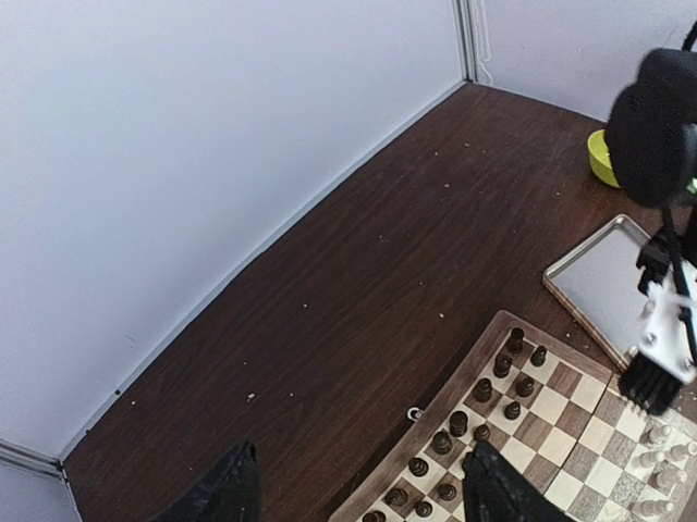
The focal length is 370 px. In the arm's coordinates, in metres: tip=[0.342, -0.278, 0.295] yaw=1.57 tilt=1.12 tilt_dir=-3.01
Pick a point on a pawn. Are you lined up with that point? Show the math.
Pawn: at (538, 358)
Where the gripper would land if lowered vertically: (433, 500)
Gap right in the image ≈ 0.116 m
Gap up in the image ≈ 0.123 m
Image right, in the arm's axes = (cos(yaw), sin(yaw)) = (cos(1.57), sin(1.57)) = (0.001, 1.000)
Image up, in the arm's axes = (-sin(yaw), cos(yaw)) = (-1.000, 0.001)
Move = gap right * image right + gap up * image up = 0.116 * (0.001, 1.000) + 0.123 * (-1.000, 0.001) = (-0.123, 0.116) m
New position = tip + move = (0.342, -0.278) + (-0.123, 0.116) = (0.219, -0.162) m
Distance to move = sqrt((-0.123)^2 + 0.116^2) = 0.169 m
Lined up (within 0.02 m)? 0.169 >= 0.02, so no
